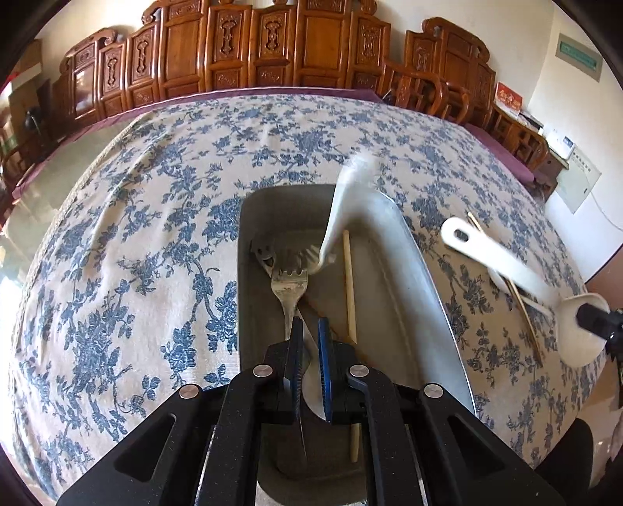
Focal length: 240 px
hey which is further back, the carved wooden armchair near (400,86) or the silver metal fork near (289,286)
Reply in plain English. Comparing the carved wooden armchair near (400,86) with the silver metal fork near (289,286), the object at greater depth is the carved wooden armchair.
